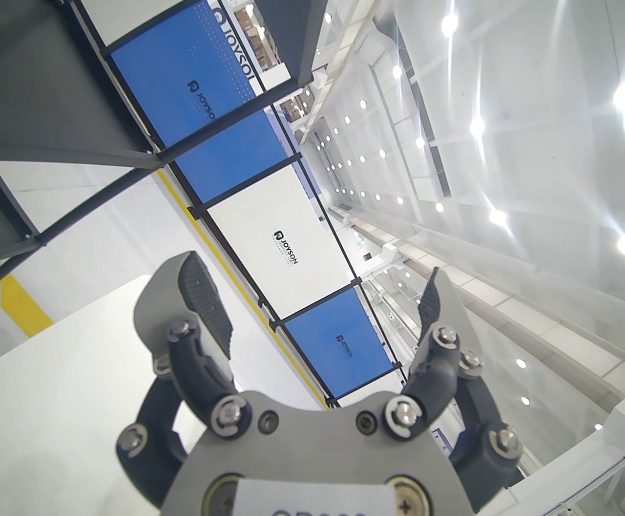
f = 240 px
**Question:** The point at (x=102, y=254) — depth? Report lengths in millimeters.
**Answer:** Roughly 1106 mm.

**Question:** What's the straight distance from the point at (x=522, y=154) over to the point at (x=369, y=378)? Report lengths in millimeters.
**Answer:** About 7540 mm.

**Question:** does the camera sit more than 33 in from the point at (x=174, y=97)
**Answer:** yes

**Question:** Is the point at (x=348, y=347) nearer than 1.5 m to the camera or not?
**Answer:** no

